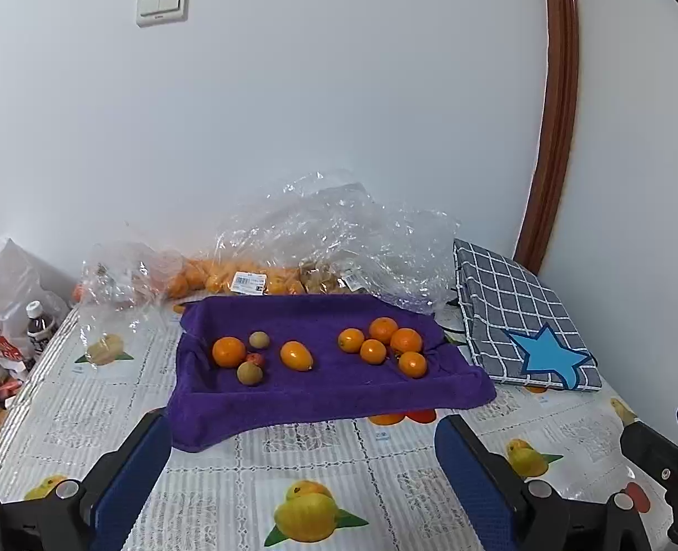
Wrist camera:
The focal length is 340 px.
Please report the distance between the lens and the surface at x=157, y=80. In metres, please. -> 0.464 m.
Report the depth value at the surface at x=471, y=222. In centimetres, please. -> 73.4 cm.
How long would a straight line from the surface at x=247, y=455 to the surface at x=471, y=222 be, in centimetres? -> 66.3 cm.
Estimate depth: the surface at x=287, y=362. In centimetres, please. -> 39.4 cm.
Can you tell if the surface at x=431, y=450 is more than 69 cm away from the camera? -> No.
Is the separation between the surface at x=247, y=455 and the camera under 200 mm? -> No.
